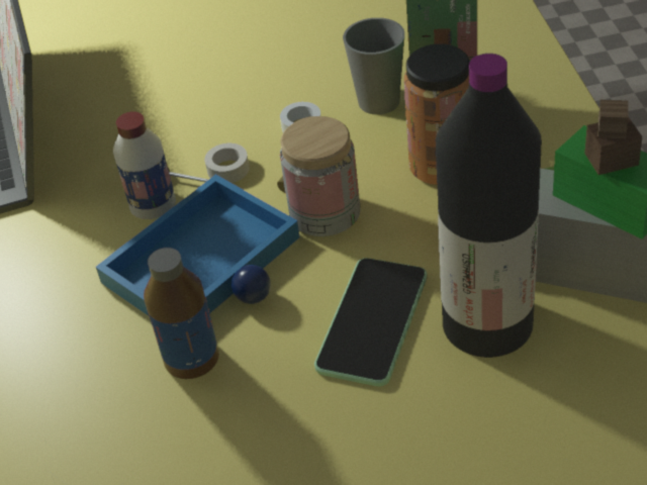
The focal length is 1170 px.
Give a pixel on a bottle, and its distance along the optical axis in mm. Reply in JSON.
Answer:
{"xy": [488, 214], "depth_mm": 978}

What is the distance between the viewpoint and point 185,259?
1.240 metres

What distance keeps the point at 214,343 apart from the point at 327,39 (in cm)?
53.0

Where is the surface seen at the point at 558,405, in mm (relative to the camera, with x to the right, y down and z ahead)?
(214, 148, 1064)

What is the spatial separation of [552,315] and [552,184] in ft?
0.420

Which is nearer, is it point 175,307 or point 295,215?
point 175,307

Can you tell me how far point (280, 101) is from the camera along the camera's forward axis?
1.421 metres

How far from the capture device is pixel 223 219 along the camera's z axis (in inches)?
50.29

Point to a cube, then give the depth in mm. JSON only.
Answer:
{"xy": [613, 118], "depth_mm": 1021}

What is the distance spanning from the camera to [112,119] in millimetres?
1428

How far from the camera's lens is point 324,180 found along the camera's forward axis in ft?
3.885

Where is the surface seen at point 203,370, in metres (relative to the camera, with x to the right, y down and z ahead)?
(-0.116, 0.123, 1.125)

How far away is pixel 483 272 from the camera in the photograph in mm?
1029

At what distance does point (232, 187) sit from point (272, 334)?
20.2 cm

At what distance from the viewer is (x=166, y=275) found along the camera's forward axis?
1043mm

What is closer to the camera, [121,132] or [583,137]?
[583,137]

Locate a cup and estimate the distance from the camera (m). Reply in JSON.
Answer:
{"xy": [378, 67], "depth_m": 1.325}

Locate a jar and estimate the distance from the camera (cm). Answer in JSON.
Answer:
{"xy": [432, 101], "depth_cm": 119.9}

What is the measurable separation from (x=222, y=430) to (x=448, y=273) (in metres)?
0.254

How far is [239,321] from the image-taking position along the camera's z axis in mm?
1174
